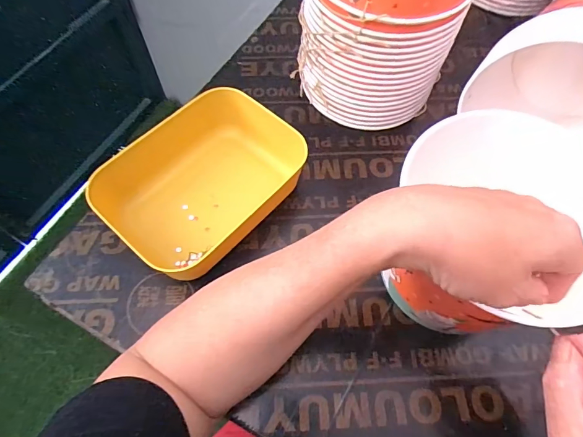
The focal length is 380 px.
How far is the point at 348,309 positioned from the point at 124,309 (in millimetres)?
211

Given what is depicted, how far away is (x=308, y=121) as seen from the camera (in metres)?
0.469

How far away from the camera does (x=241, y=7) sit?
66.19 inches

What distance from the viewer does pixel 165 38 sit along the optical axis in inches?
57.99

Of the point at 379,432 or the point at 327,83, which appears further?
the point at 327,83

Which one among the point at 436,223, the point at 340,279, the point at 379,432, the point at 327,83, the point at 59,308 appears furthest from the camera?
the point at 327,83

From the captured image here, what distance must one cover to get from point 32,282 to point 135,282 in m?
0.098

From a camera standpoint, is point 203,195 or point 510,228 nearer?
point 510,228

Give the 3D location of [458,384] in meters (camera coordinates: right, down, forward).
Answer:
(0.147, 0.146, 0.332)

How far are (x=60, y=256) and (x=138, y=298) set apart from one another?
3.72 inches

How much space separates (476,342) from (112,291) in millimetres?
345

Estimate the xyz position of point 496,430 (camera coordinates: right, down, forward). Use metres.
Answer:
(0.172, 0.178, 0.316)

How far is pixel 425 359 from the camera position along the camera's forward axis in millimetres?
342

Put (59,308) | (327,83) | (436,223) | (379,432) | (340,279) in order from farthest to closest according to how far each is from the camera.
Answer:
(327,83), (59,308), (379,432), (340,279), (436,223)

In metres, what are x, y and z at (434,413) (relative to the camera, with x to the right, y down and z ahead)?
(0.122, 0.166, 0.321)

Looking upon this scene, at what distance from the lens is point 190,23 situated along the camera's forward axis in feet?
5.024

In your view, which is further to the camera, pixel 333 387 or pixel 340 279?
pixel 333 387

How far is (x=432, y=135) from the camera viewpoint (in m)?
0.288

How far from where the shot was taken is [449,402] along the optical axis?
0.326 m

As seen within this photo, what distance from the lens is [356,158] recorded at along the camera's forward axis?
1.444ft

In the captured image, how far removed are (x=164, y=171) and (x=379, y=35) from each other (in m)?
0.262

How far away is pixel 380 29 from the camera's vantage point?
0.351 m

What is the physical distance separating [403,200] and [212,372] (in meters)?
0.161
